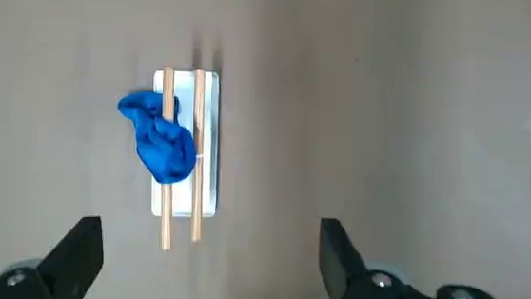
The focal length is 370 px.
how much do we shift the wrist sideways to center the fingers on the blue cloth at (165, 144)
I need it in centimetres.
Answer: left: 8.2 centimetres
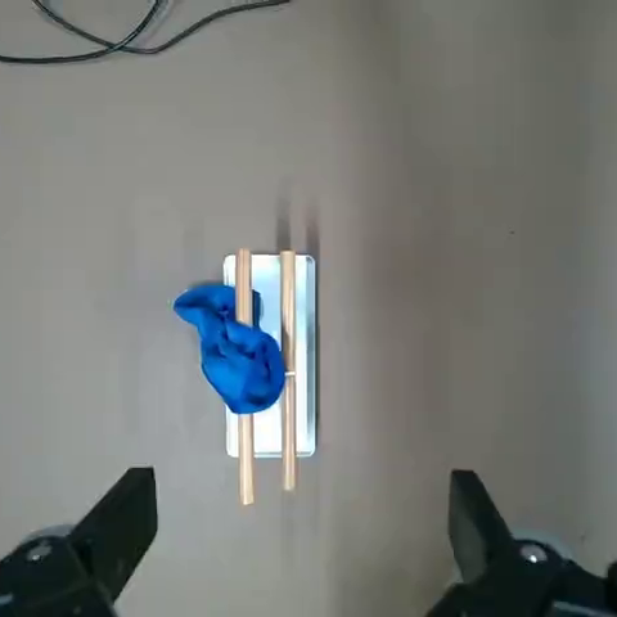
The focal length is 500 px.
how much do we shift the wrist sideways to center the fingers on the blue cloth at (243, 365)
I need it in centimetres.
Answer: left: 7.5 centimetres
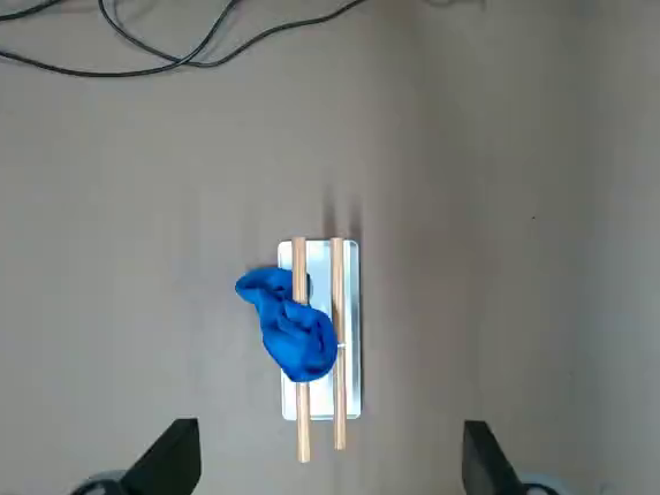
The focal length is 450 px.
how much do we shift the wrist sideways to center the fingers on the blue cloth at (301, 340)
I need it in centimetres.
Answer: left: 5.3 centimetres
